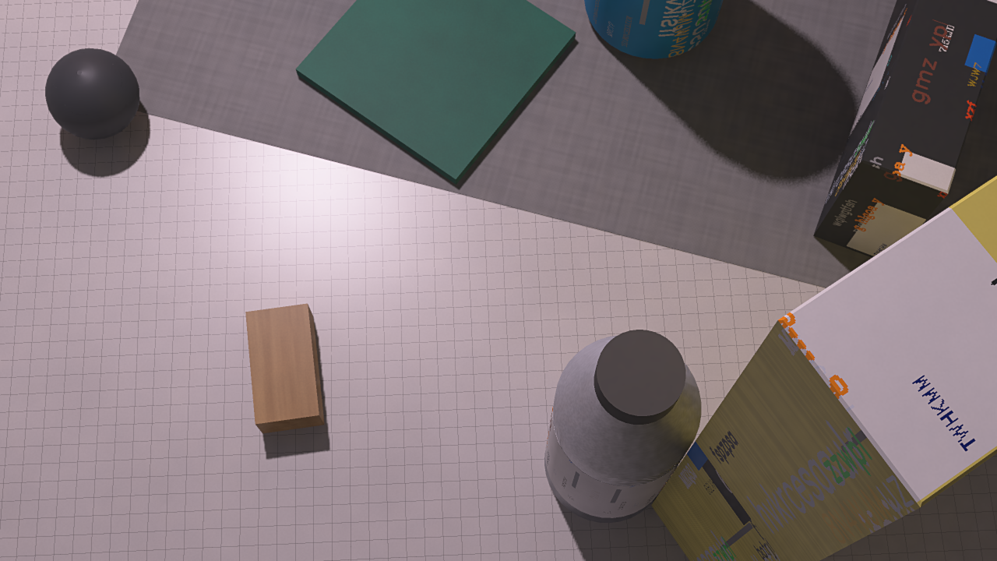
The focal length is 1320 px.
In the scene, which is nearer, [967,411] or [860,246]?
[967,411]

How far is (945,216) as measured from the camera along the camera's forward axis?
0.33m

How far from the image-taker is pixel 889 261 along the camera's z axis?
323 mm

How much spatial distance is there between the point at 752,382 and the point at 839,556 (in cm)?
24.4

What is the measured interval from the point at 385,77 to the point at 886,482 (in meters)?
0.39

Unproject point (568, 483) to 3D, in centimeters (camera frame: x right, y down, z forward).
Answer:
(2.8, 8.2, 53.2)

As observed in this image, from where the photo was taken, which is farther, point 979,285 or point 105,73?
point 105,73

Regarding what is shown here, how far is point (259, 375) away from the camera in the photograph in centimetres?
58.0

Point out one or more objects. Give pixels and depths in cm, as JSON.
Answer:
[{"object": "ball", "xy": [92, 93], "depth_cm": 60.1}, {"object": "tile", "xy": [437, 71], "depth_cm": 64.3}]

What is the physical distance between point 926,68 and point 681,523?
0.22 meters

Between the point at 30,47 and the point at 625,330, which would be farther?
the point at 30,47

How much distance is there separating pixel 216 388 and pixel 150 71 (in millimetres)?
167

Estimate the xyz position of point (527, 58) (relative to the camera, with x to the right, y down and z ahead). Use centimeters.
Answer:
(1.4, -10.9, 64.5)

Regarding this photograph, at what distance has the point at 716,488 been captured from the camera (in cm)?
46.1

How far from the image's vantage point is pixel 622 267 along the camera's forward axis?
0.62 meters

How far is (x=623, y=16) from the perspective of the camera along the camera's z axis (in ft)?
2.03

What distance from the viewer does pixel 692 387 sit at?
0.48 m

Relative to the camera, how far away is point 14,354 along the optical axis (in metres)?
0.60
